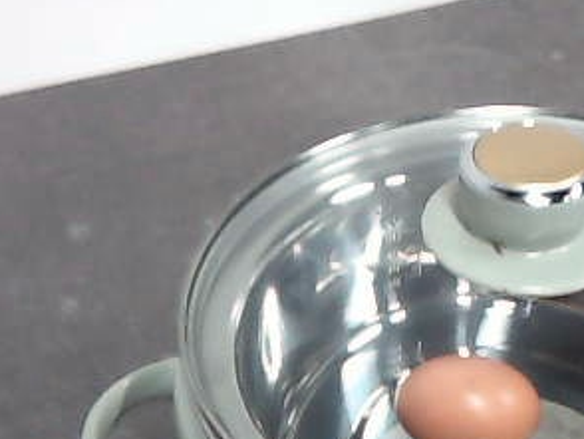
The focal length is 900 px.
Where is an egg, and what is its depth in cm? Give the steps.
Location: (471, 410)
Opposite edges: (396, 408), (539, 408)
Size in pixels = 539 - 396 = 143 px
True size ~ 5.7 cm
Distance = focal length * true size / size in pixels = 900 * 5.7 / 143 = 35.9 cm
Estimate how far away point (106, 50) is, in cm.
70.3
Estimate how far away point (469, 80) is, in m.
0.70
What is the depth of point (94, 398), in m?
0.47
